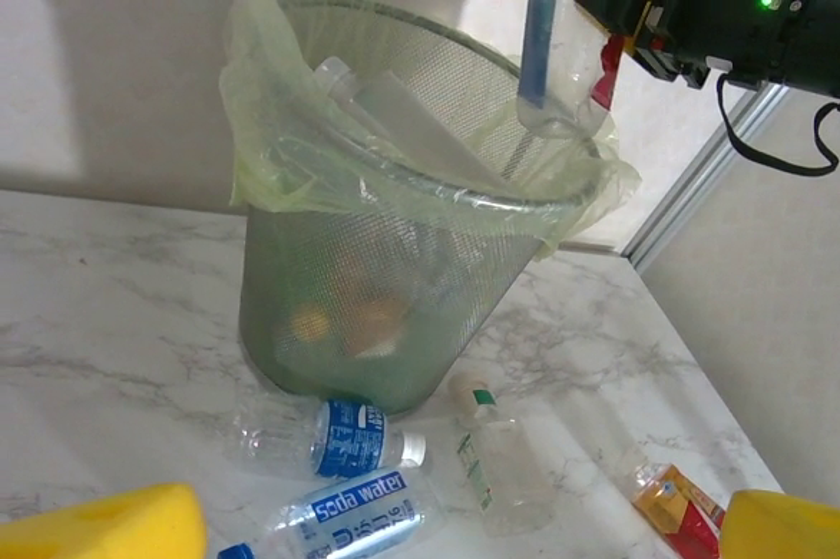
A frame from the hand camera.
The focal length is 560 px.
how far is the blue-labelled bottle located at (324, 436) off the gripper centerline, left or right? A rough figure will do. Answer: 4 in to the left, approximately.
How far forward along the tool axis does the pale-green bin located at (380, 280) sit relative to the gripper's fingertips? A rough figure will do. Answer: The pale-green bin located at (380, 280): 11 in.
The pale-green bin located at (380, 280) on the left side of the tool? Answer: Yes.
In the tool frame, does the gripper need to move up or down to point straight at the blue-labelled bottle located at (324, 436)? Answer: It's down in the gripper's frame.
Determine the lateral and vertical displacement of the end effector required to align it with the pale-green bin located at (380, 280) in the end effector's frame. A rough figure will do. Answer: Move 2 in to the left and 3 in down.
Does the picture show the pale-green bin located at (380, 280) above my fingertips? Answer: Yes.
